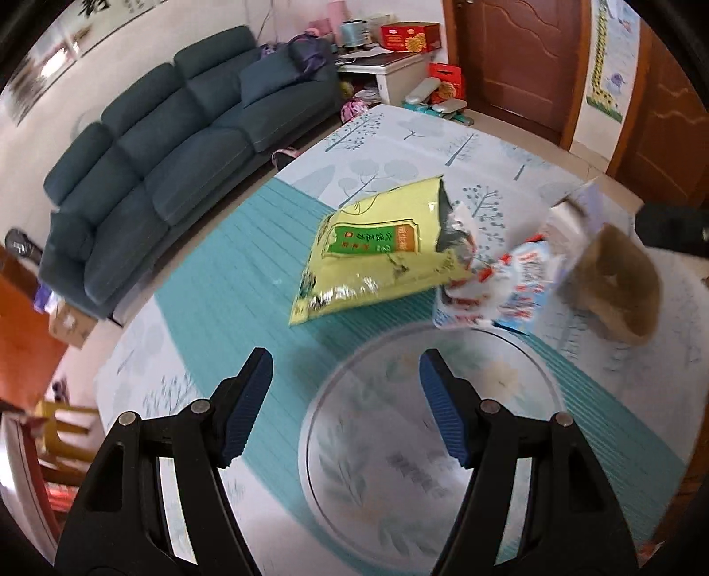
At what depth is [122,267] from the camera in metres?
1.008

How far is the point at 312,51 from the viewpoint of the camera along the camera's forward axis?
115.9cm

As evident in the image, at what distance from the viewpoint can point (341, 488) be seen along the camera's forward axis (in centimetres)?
15.4

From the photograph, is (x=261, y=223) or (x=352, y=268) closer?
(x=352, y=268)

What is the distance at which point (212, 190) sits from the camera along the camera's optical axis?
121.8cm

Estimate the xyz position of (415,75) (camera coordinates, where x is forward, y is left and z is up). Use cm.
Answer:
(136.1, -43.7, 132.3)

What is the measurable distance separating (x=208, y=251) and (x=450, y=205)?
27.9cm

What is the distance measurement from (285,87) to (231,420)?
1.718 metres

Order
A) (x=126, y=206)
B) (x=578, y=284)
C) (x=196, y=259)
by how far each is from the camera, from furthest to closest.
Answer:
(x=126, y=206)
(x=196, y=259)
(x=578, y=284)

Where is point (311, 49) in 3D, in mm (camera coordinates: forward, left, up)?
(1157, 214, 1337)

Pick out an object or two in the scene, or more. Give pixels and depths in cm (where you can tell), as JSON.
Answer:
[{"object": "brown paper bag", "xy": [615, 288]}, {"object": "pale purple carton", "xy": [571, 216], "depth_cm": 11.9}, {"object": "mat", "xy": [248, 288], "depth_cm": 26.3}, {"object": "crumpled red-and-white wrapper", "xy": [500, 293], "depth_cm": 15.3}, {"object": "yellow-green snack bag", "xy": [376, 261], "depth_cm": 18.2}, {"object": "dark teal sofa", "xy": [177, 155], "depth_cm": 125.7}]

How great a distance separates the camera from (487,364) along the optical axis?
17.8cm

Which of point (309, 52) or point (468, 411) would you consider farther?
point (309, 52)

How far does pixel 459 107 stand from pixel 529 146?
0.511 metres

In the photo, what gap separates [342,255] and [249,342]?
0.388ft

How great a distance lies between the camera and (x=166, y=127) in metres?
1.238

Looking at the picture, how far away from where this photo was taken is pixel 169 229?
3.770 ft

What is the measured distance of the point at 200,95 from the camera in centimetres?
126.8
